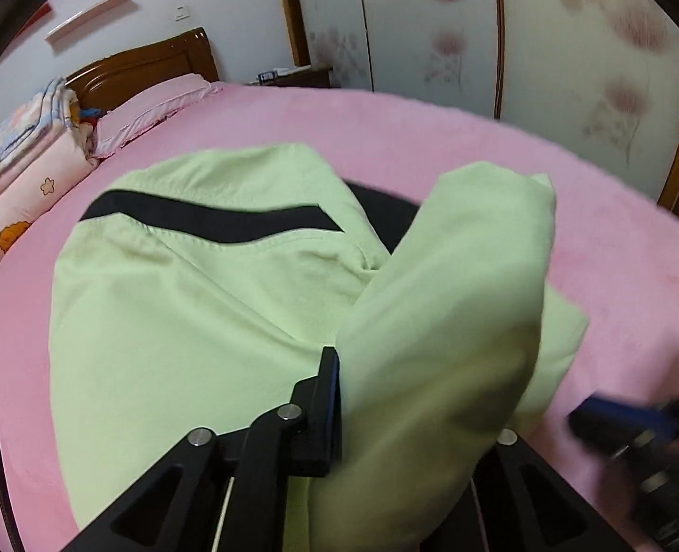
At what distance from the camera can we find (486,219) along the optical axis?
0.070 m

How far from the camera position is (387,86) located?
1188 mm

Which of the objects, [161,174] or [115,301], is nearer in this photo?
[115,301]

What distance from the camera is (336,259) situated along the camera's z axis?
0.484 feet

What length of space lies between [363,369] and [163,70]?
1.661 metres

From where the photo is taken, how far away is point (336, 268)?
14.8 centimetres

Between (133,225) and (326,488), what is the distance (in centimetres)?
18.8

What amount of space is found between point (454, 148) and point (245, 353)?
328mm

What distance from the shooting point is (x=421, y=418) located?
0.057m

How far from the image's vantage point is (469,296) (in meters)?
0.061

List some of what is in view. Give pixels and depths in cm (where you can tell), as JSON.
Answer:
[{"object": "wooden headboard", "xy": [150, 59]}, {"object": "pink bed", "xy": [607, 228]}, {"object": "pink pillow", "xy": [150, 111], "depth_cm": 86.1}]

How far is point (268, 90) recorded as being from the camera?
806 millimetres

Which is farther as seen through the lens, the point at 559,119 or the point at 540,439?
the point at 559,119

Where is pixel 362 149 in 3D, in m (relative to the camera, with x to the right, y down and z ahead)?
(0.028, -0.161, 0.344)

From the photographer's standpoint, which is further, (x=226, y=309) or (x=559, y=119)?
(x=559, y=119)

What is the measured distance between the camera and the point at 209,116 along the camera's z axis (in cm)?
69.8

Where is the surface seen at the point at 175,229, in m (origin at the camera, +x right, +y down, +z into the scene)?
(-0.105, -0.030, 0.163)

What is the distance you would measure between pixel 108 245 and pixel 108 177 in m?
0.676
